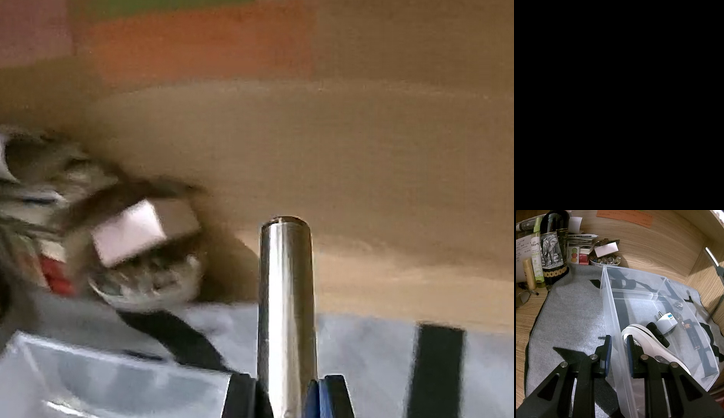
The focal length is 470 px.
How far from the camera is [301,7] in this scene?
345mm

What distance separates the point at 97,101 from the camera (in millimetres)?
445

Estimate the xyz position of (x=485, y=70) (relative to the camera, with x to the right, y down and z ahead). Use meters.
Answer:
(0.167, -0.108, 0.315)

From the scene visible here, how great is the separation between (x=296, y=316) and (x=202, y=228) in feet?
1.151

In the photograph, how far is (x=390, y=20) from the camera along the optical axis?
1.069 ft

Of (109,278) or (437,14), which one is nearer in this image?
(437,14)

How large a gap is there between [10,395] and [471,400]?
12.87 inches

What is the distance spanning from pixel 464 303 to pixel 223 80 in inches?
11.42

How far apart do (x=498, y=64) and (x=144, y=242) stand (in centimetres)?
31.6

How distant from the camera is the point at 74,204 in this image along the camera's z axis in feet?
1.269

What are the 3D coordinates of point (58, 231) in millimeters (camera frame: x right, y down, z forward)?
(-171, 15, 384)

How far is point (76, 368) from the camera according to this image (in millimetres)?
283

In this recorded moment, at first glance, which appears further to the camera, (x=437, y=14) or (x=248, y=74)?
(x=248, y=74)

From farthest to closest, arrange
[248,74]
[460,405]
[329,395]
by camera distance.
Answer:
[248,74] → [460,405] → [329,395]

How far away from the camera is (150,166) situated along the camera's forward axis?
0.454 metres

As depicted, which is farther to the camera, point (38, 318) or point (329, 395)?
point (38, 318)

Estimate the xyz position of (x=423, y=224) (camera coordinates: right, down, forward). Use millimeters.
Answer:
(140, 11, 383)

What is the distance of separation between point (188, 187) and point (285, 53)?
0.502 ft

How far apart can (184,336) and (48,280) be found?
143mm

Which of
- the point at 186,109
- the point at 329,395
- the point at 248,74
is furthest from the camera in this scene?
the point at 186,109

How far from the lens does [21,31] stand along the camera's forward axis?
43.8cm

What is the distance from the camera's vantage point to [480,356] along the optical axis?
0.329 m

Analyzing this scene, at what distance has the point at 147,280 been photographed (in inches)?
15.52
